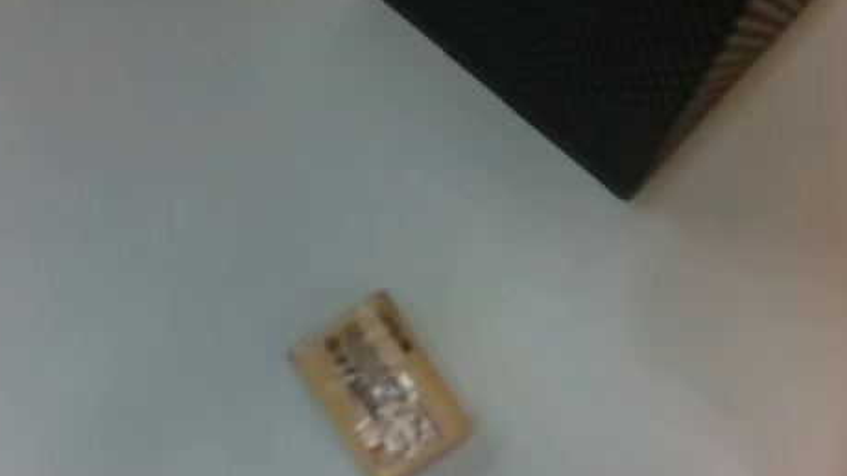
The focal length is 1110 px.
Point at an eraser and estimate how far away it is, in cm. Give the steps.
Pixel: (381, 390)
Opposite edges: (335, 321), (428, 465)
Span in the image = sqrt((428 - 335)**2 + (465 - 321)**2) = 171 px
Real span ~ 3.2 cm
Distance = focal length * real span / span in the image = 1110 * 3.2 / 171 = 20.8 cm
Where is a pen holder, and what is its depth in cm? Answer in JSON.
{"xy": [608, 2], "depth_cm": 16.2}
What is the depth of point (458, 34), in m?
0.214
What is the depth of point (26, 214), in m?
0.227
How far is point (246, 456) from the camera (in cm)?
21.6
